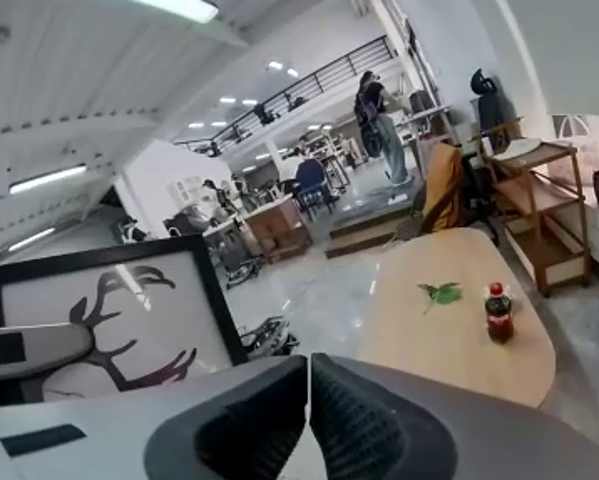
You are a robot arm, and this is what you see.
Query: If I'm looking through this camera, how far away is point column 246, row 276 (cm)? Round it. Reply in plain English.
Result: The camera is separated from point column 246, row 276 by 348 centimetres.
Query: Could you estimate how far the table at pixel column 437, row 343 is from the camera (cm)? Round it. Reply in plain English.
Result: The table at pixel column 437, row 343 appears at a camera distance of 62 centimetres.
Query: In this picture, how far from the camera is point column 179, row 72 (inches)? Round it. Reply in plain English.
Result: Along the camera's viewing axis, point column 179, row 72 is 111 inches out.
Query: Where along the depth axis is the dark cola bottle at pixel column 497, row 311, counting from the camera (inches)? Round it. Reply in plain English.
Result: The dark cola bottle at pixel column 497, row 311 has a depth from the camera of 19 inches.
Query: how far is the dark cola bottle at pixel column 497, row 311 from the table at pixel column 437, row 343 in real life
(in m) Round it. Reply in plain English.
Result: The straight-line distance between the table at pixel column 437, row 343 and the dark cola bottle at pixel column 497, row 311 is 0.20 metres.
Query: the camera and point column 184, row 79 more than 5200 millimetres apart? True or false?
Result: false
